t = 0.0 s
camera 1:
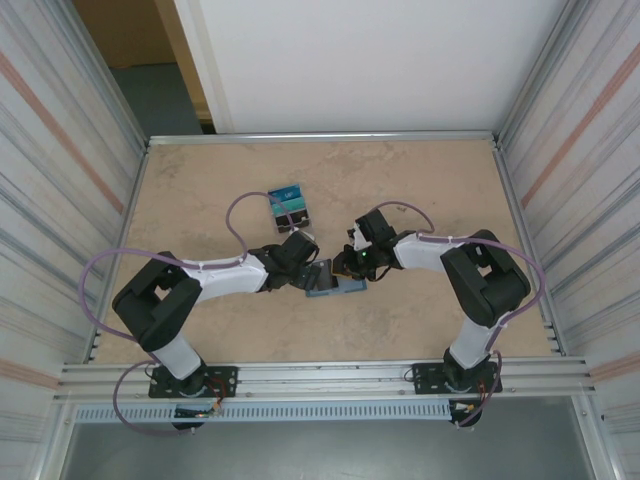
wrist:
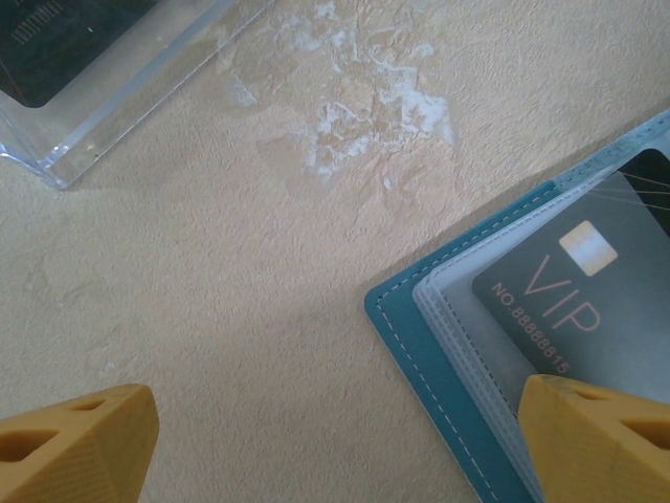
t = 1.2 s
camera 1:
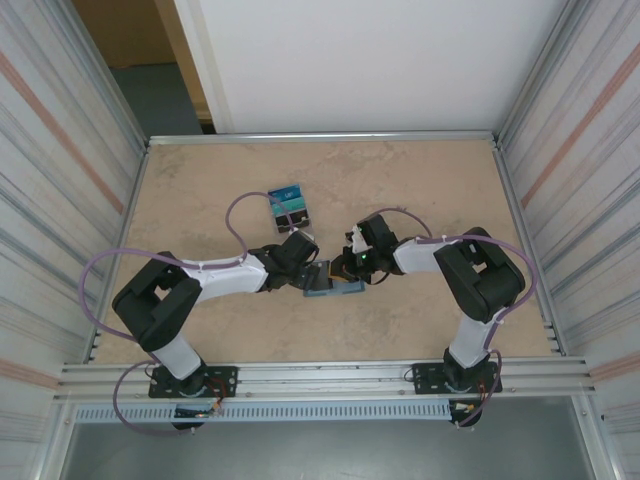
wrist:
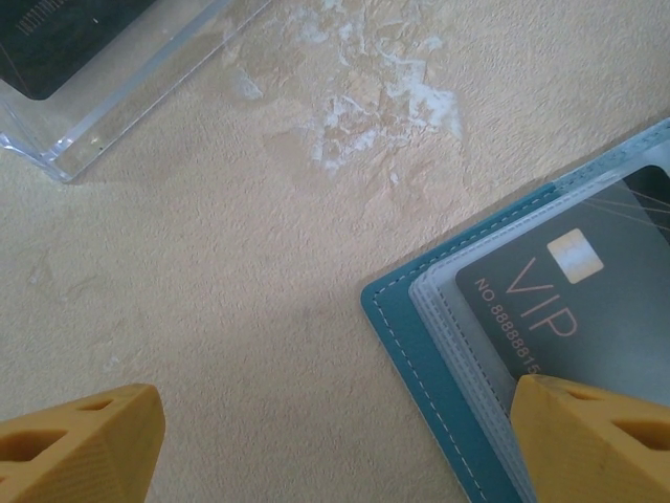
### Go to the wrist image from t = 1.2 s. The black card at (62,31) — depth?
Roughly 107mm from the viewpoint.

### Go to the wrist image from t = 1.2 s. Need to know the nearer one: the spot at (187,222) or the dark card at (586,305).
The dark card at (586,305), it seems.

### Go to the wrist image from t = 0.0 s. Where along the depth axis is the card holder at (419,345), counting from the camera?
I'd say 105mm.

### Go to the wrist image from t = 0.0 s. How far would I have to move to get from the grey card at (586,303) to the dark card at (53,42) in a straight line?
Somewhere around 150mm.

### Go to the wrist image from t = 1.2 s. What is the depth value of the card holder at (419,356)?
I'd estimate 104mm.

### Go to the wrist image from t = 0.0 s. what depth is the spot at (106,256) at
Estimated at 121mm.

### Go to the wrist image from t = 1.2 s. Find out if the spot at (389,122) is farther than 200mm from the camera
No.

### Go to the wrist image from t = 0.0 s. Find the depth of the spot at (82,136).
The depth is 122mm.

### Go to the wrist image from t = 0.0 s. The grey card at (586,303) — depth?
I'd say 94mm.

